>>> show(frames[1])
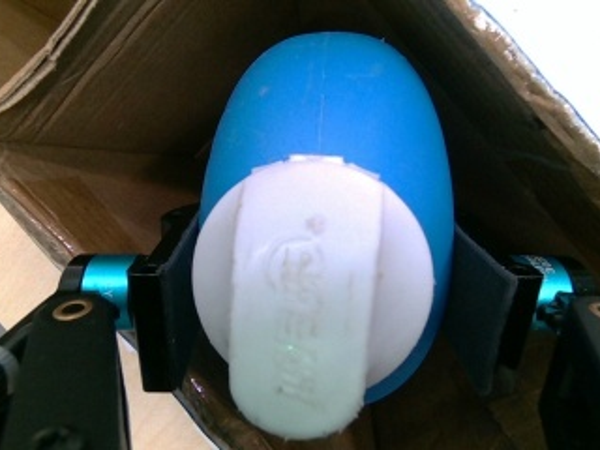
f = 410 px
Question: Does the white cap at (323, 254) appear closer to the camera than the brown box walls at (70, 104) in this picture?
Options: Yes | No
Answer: Yes

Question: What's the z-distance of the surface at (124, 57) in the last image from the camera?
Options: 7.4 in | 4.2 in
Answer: 4.2 in

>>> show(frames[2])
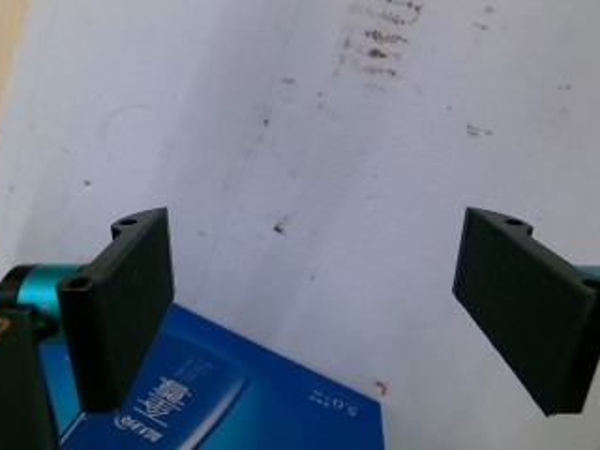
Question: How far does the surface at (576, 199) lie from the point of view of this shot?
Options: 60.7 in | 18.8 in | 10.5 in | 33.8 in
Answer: 10.5 in

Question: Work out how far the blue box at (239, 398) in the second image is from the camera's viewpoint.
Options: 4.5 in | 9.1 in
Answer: 9.1 in

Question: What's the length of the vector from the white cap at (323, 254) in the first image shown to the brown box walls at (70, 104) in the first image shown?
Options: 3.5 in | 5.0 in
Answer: 3.5 in

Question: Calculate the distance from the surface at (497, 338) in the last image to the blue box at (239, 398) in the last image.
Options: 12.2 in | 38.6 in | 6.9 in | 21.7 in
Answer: 6.9 in

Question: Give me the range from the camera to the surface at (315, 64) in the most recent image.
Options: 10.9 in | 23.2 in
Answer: 10.9 in

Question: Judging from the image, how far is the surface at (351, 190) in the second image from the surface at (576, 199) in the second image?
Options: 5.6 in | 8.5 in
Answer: 5.6 in

